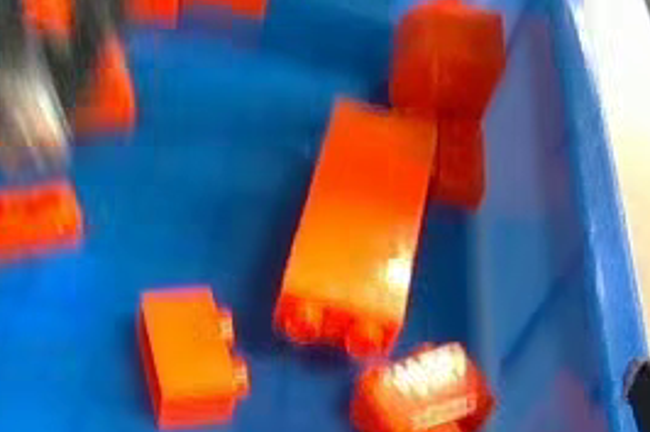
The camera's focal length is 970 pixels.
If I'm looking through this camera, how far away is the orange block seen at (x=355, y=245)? about 9.5 in
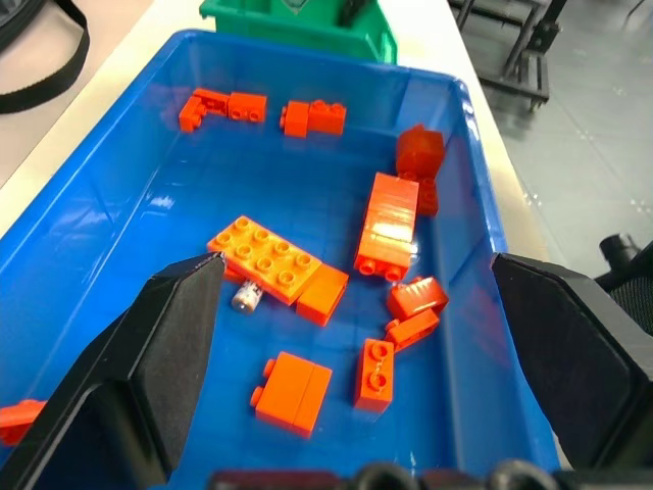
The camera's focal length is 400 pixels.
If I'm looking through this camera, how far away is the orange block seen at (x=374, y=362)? about 7.7 in
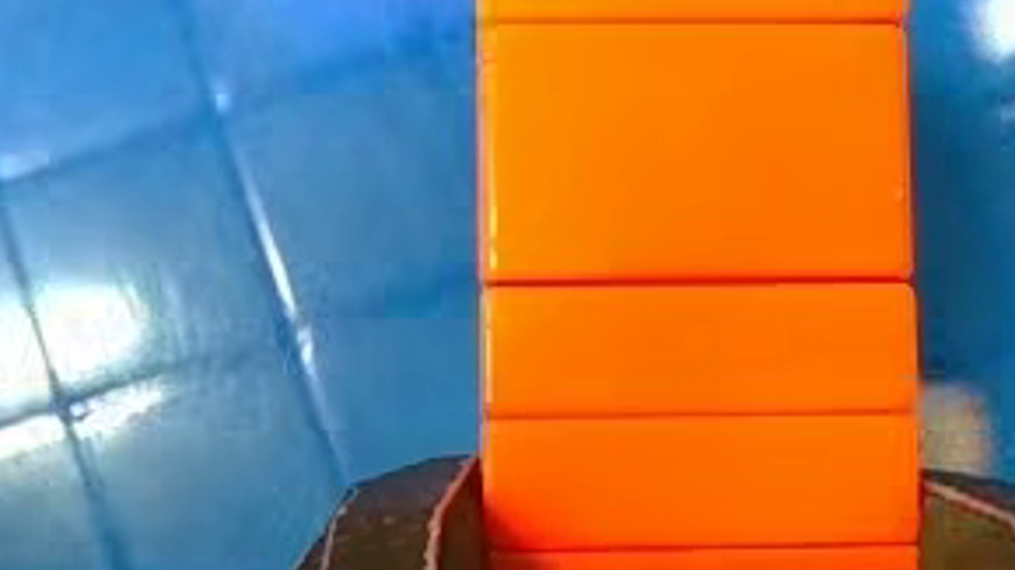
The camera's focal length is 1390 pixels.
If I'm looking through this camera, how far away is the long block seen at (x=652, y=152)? about 4.0 in
